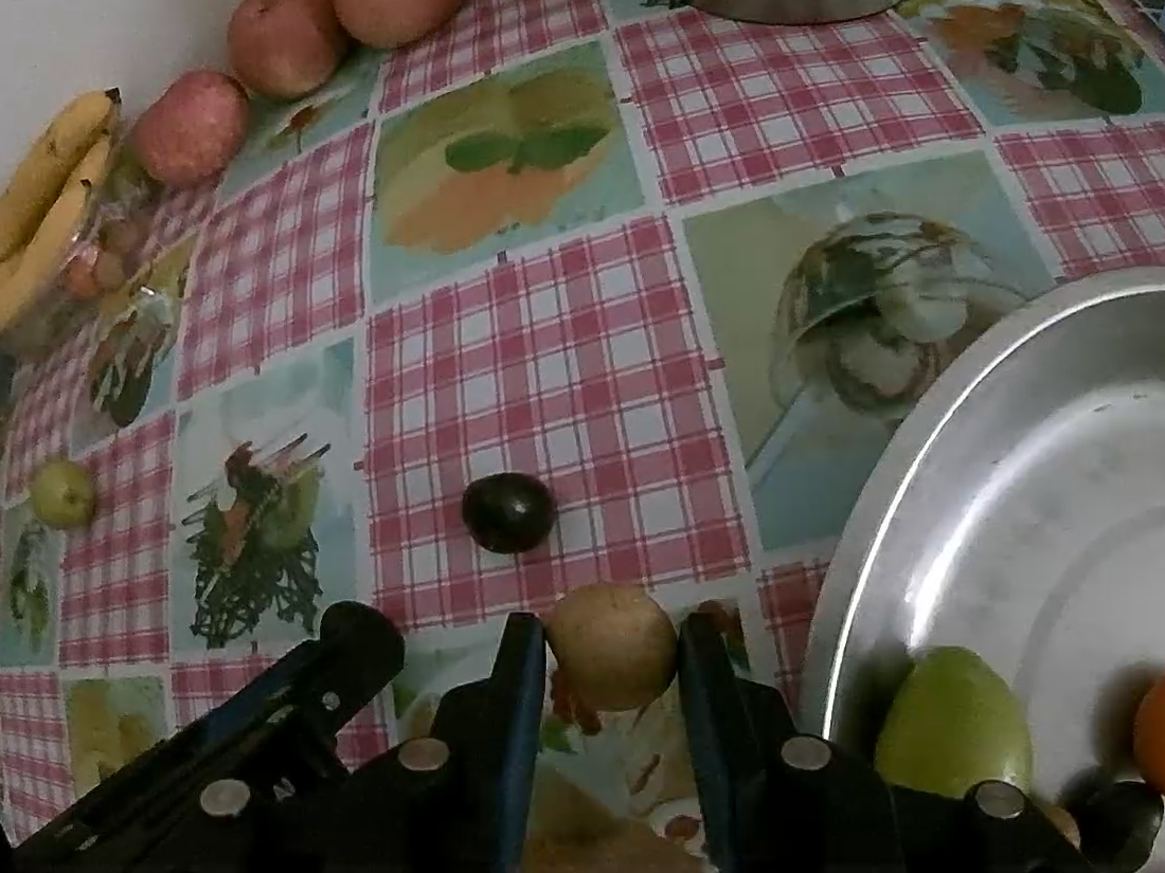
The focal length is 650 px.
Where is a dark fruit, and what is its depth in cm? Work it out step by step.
Pixel: (509, 509)
Opposite edges: (462, 513), (554, 513)
Size in pixels = 554 - 462 = 92 px
Physical size ~ 2.6 cm
Depth = focal length * physical size / size in pixels = 650 * 2.6 / 92 = 18.4 cm
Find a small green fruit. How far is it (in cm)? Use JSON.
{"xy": [956, 729], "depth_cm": 11.7}
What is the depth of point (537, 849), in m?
0.17
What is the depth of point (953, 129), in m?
0.18
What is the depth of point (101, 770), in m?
0.23
